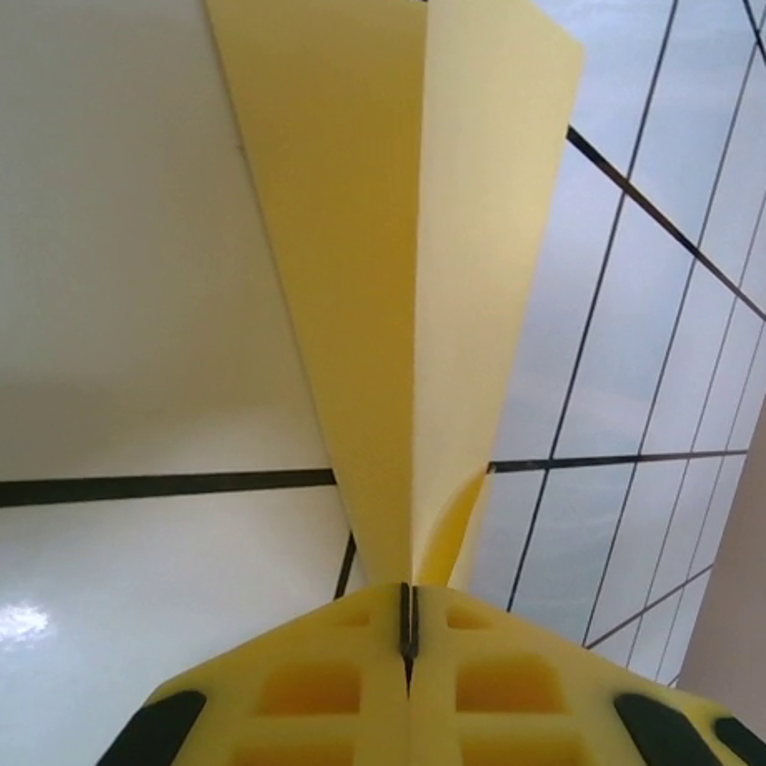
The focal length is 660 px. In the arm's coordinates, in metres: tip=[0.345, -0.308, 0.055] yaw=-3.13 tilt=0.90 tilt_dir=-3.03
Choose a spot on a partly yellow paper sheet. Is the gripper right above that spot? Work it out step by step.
Partly yellow paper sheet: pixel (500, 62)
Going straight down, the gripper lands at: (210, 506)
Gap right in the picture ≈ 0.087 m
Gap up in the picture ≈ 0.077 m
Picture right, in the arm's axes = (cos(yaw), sin(yaw)) = (cos(-3.13), sin(-3.13)) = (-1.000, -0.012)
Picture up, in the arm's axes = (-sin(yaw), cos(yaw)) = (0.012, -1.000)
Move = gap right × picture right + gap up × picture up = 0.087 × (-1.000, -0.012) + 0.077 × (0.012, -1.000) = (-0.086, -0.078) m
New position = tip + move = (0.345, -0.308) + (-0.086, -0.078) = (0.259, -0.386) m
Distance to move = √((-0.086)² + (-0.078)²) = 0.116 m
Lined up (within 0.02 m)? 0.116 ≥ 0.02, so no
